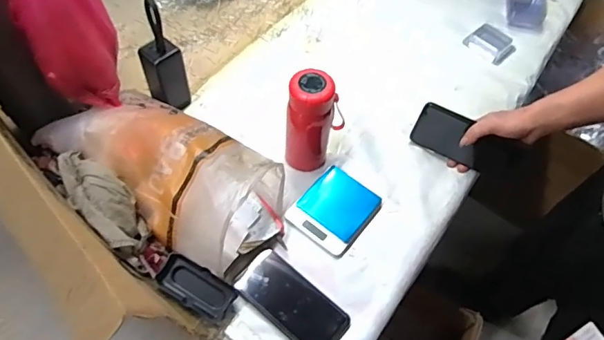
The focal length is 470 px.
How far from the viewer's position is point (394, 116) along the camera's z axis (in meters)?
0.854

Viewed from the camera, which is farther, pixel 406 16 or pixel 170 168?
pixel 406 16

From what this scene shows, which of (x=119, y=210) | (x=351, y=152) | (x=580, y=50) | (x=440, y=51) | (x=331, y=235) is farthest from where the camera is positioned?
(x=580, y=50)

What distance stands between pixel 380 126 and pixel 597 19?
1185 mm

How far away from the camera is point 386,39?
0.985m

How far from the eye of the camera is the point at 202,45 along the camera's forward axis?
92.9 cm

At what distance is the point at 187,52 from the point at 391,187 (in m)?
0.475

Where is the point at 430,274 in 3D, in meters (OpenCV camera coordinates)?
(0.360, 0.292, 1.308)

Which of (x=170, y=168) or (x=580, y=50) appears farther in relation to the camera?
(x=580, y=50)

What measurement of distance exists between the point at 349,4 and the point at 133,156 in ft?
1.983

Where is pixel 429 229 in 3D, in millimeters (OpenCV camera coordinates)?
(199, 93, 732)

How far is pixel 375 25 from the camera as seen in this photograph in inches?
39.44

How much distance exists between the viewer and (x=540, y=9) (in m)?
1.008

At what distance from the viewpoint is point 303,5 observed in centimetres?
101.1

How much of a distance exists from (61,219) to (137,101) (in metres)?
0.311

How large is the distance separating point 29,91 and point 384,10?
0.711m

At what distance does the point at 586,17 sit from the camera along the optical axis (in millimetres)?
1568

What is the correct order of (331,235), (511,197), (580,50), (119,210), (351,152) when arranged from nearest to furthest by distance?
1. (119,210)
2. (331,235)
3. (351,152)
4. (511,197)
5. (580,50)

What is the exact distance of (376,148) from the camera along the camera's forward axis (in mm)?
814

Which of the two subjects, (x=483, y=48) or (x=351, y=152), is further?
(x=483, y=48)

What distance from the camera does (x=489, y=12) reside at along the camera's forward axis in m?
1.021

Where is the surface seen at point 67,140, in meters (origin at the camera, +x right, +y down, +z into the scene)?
(-0.345, -0.043, 0.689)

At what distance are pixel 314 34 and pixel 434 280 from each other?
0.753m
